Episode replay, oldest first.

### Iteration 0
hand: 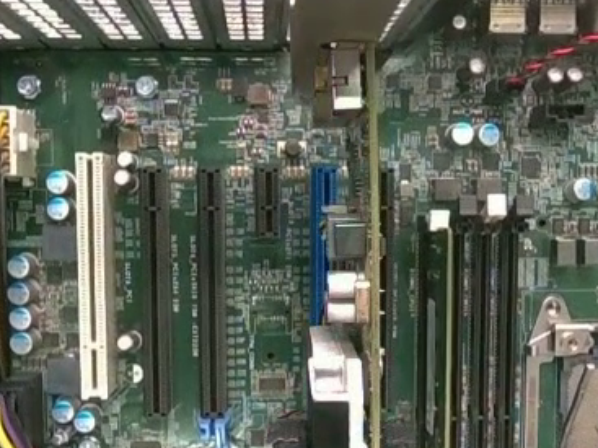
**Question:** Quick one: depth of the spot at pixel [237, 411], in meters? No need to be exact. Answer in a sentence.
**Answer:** It's about 0.24 meters away.

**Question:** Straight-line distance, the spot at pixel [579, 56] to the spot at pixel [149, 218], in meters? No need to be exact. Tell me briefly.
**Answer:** About 0.17 meters.

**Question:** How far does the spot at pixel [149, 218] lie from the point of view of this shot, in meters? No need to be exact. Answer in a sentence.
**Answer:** It's about 0.23 meters away.

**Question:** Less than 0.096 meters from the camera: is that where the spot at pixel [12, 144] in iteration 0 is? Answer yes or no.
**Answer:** no

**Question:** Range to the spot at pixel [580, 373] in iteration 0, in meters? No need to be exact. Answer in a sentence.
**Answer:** Its depth is about 0.24 meters.


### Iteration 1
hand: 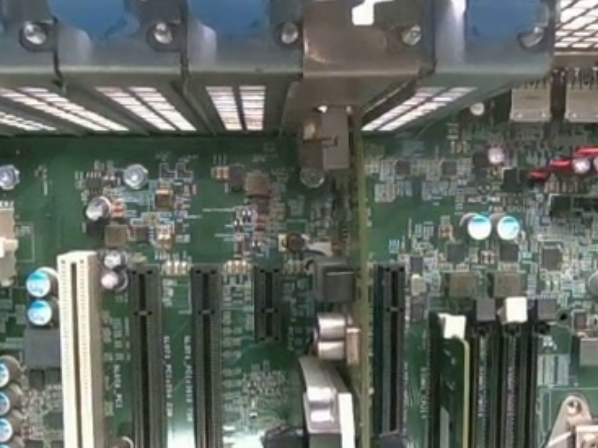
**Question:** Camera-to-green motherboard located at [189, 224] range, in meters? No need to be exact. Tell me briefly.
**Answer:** About 0.21 meters from the camera.

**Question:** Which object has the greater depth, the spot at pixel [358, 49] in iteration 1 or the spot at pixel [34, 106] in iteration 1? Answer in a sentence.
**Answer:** The spot at pixel [34, 106] in iteration 1 is the more distant one.

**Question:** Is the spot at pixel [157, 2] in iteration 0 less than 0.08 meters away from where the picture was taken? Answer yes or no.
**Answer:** no

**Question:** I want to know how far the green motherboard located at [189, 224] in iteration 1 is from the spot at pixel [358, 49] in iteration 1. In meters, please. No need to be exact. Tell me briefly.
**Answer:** About 0.12 meters apart.

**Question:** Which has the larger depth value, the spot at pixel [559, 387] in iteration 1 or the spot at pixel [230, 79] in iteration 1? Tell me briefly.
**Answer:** the spot at pixel [559, 387] in iteration 1

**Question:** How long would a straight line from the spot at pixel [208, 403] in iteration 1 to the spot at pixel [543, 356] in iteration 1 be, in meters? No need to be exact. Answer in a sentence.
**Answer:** I get 0.12 meters.

